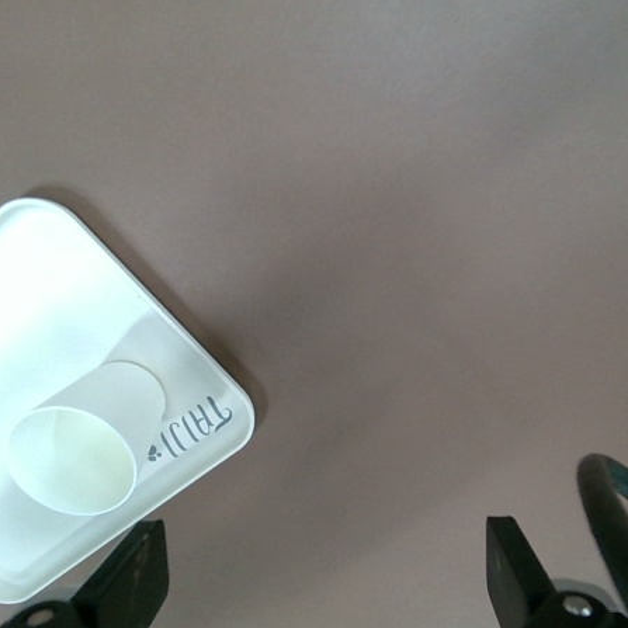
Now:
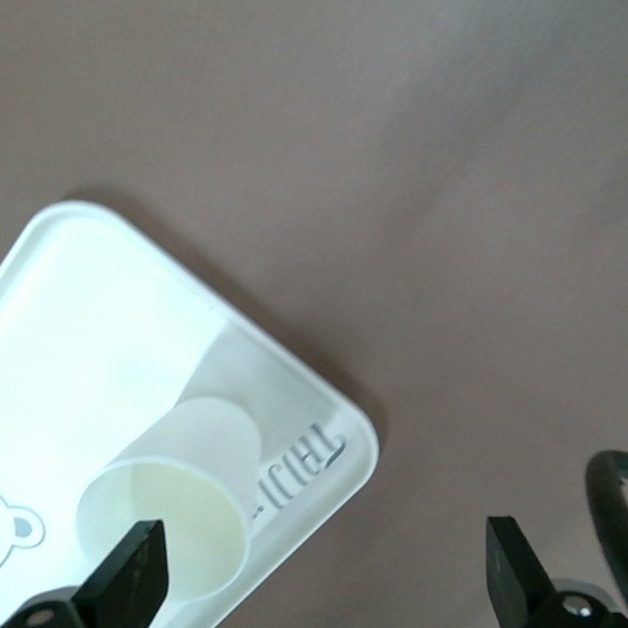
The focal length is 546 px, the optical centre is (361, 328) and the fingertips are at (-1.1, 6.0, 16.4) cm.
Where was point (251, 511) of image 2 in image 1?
[149, 456]
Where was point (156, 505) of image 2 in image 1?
[73, 441]
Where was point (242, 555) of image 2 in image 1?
[129, 488]
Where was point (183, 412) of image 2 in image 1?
[104, 373]
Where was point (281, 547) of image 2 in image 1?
[171, 486]
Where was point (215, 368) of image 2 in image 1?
[135, 342]
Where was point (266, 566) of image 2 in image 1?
[156, 499]
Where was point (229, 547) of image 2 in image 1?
[122, 481]
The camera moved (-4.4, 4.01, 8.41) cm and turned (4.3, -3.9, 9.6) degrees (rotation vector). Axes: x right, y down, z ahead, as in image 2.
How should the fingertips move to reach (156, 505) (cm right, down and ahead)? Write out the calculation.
In image 1: (73, 441)
Lens distortion: small, but the parallax is too slight for a reliable depth
Depth ~ 27.1 cm
Right of the camera ~ -10.3 cm
Down from the camera ~ 8.9 cm
Offset = (right, down, depth) - fingertips = (-10.3, 8.9, 27.1) - (-1.1, 6.0, 16.4) = (-9.2, 2.9, 10.7) cm
If I closed now, would that point be between the fingertips? no
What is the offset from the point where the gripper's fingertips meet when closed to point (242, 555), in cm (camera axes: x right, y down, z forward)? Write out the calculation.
In image 1: (129, 488)
Lens distortion: small
Corrected for the turn = (129, 488) rotated by (-4.3, 3.9, -9.6) degrees = (199, 563)
Shift in x = 199 - 242 = -43 px
Pixels from centre = 199 - 361 = -162 px
Depth = (focal length * move right - pixels from centre * move ahead) / shift = (546 * (-4.4) - (-162) * 8.41) / (-43) = (-2402.4 - (-1362.42)) / (-43) = -1039.98 / (-43) = 24.2 cm
Right of the camera = (x - centre x) * depth / focal length = (242 - 361) * 24.2 / 546 = -5.3 cm
Down from the camera = (y - centre y) * depth / focal length = (555 - 328) * 24.2 / 546 = 10.1 cm
Offset = (right, down, depth) - fingertips = (-5.3, 10.1, 24.2) - (-1.1, 6.0, 16.4) = (-4.2, 4.1, 7.8) cm
If I closed now, would that point be between the fingertips? no
